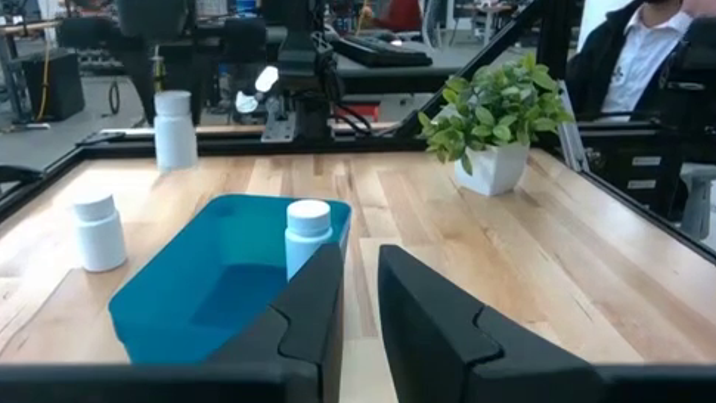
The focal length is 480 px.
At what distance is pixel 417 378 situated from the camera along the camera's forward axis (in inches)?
3.17

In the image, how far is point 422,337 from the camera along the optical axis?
0.077 meters

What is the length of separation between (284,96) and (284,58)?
88mm

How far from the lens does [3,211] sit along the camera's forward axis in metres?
0.543

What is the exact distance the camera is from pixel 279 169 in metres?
0.695

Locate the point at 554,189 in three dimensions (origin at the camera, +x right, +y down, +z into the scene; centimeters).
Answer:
(25.3, -1.6, 64.5)

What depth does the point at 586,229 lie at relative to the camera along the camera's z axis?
1.802 feet

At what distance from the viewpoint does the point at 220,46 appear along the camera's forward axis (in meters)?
0.449

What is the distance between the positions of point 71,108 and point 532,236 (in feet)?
12.900

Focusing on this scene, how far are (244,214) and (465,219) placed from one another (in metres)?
0.261

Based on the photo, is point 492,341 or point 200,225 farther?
point 200,225

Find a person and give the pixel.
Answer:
(668,21)

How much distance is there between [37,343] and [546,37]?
0.761 metres

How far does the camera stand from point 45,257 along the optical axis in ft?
1.539

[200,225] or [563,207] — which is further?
[563,207]

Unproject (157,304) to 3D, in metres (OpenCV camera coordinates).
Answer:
(-0.146, 0.075, 0.337)

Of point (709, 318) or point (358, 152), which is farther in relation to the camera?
point (358, 152)

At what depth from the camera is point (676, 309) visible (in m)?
0.422
